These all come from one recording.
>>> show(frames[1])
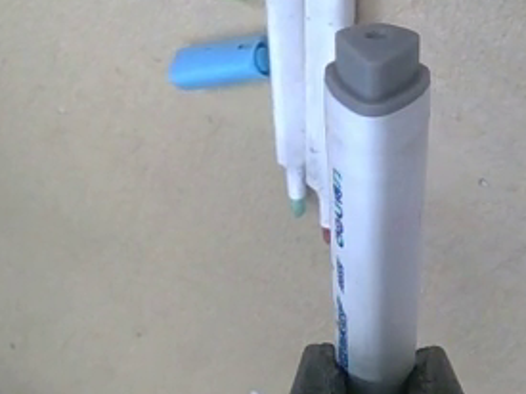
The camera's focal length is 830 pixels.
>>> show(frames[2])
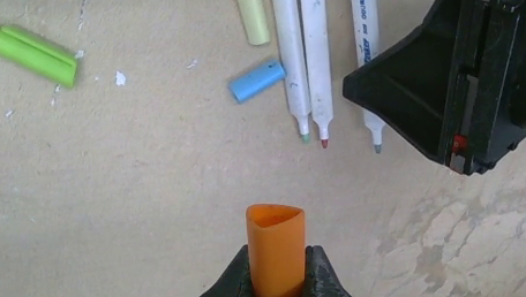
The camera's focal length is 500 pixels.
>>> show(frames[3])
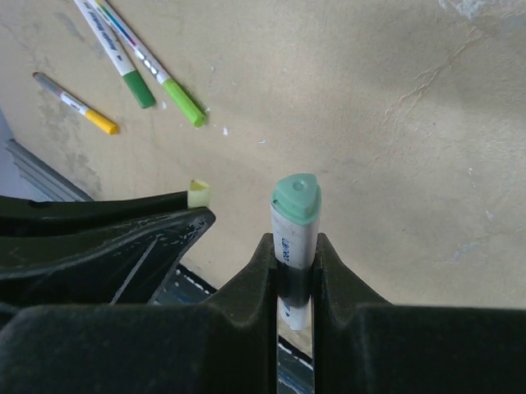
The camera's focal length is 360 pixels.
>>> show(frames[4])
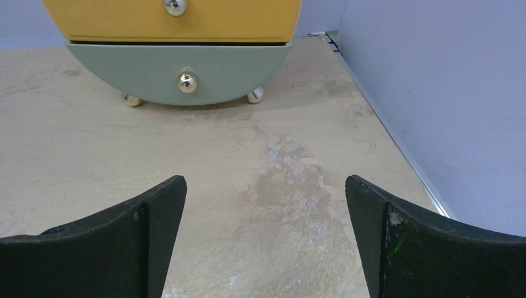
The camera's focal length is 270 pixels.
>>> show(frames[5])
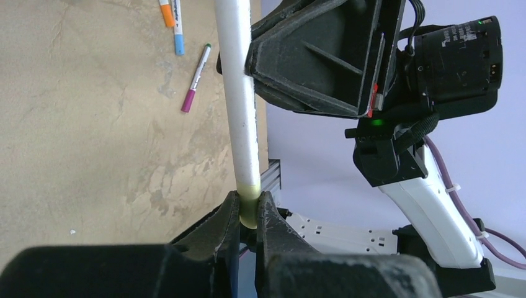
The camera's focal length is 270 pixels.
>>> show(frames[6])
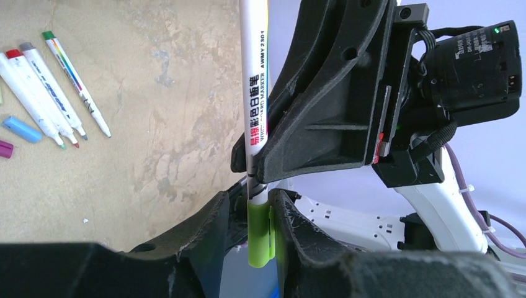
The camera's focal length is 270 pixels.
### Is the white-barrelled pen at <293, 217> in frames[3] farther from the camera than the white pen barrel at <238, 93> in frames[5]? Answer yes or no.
No

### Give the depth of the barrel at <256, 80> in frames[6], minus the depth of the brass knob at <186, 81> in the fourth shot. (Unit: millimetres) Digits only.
-173

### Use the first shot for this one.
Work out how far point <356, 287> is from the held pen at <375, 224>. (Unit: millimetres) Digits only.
12

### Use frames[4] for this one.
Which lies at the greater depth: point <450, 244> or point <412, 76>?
point <412, 76>

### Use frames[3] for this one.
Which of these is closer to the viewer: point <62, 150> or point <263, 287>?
point <263, 287>

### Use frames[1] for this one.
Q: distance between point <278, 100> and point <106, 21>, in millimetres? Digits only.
70

